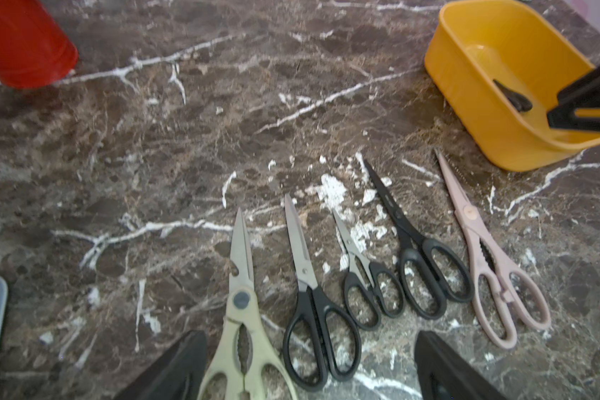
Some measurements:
Operator: Is the cream-handled scissors at 475,230 beyond where the jaws end up after a 4 inches advance along their pointing direction?
a: No
b: Yes
Robot: b: Yes
Operator: I need to know whether the black-handled scissors at 421,257 is less than 10 inches from the hand's fingertips.
a: No
b: Yes
Robot: b: Yes
Operator: I'm aiming for the cream-handled scissors at 475,230: left or right from here?
a: right
b: left
Robot: a: right
